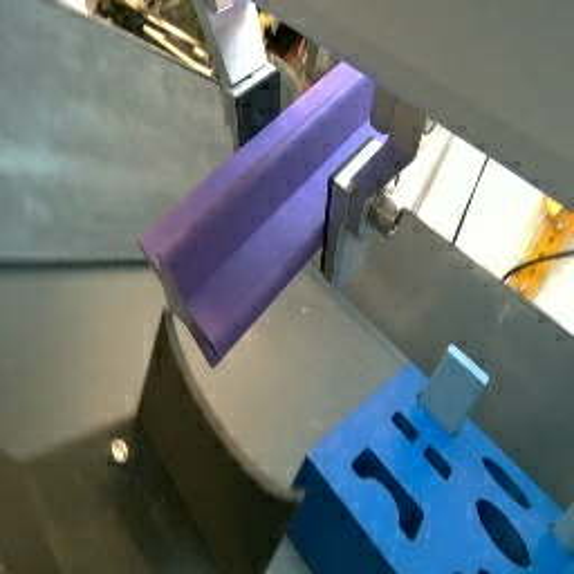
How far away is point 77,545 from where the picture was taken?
0.572ft

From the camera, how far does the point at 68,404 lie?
0.233m

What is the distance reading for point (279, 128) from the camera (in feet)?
0.420

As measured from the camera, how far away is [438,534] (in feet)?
0.762

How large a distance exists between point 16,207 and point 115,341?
0.124 meters

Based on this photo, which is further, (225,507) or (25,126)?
(25,126)

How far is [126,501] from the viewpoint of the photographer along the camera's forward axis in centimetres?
20.0

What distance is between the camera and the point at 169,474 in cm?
22.3

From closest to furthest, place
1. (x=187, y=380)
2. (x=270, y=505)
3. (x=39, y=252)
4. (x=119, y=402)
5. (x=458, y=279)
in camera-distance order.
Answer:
(x=270, y=505)
(x=187, y=380)
(x=119, y=402)
(x=39, y=252)
(x=458, y=279)

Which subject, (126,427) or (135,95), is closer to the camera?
(126,427)

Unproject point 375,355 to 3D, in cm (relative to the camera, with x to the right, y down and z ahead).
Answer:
(13.8, 7.5, 50.7)

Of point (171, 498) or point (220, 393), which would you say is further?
point (220, 393)

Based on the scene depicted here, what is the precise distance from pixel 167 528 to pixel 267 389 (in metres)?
0.156

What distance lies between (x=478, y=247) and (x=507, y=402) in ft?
0.642

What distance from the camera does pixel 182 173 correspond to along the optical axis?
1.466ft

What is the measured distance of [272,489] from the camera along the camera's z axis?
17.6 centimetres

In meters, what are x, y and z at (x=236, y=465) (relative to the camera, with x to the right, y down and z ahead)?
(-0.024, 0.072, 0.189)

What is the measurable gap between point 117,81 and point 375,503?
0.409 metres

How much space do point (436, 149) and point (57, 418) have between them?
0.664m

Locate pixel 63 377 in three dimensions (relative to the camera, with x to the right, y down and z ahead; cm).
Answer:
(-15.3, 4.8, 24.6)

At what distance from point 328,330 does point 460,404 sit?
0.643 feet

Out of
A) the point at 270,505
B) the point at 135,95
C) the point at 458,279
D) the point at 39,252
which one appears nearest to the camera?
the point at 270,505

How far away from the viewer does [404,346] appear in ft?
1.803
